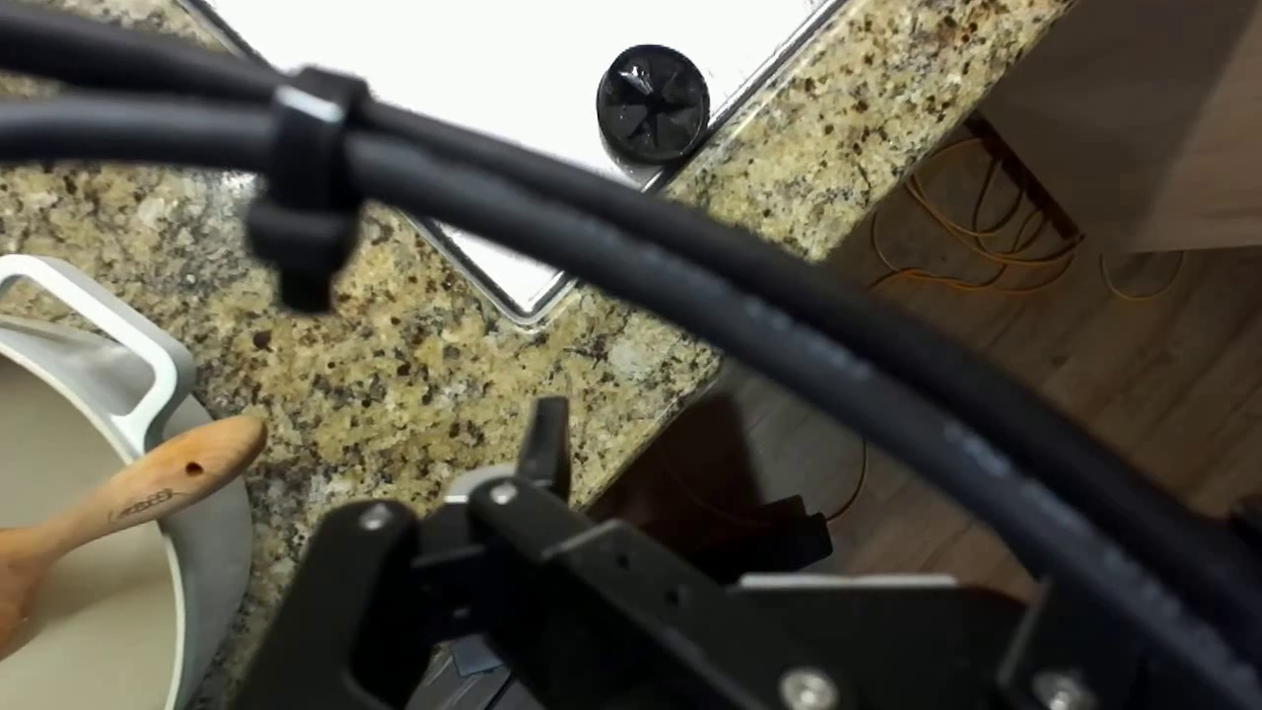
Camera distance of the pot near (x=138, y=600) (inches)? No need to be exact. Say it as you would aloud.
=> fifteen inches
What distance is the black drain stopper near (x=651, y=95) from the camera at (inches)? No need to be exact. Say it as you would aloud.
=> fifteen inches
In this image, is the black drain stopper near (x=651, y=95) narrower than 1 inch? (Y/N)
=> N
